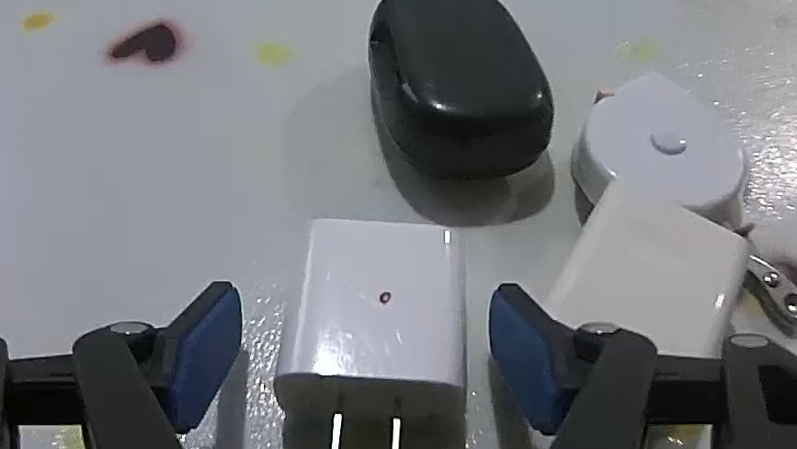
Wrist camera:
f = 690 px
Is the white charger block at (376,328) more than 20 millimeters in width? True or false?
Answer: true
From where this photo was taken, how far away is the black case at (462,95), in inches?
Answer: 7.5 inches
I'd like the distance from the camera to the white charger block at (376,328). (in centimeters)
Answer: 14.2 centimeters
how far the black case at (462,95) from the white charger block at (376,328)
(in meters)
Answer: 0.076 meters
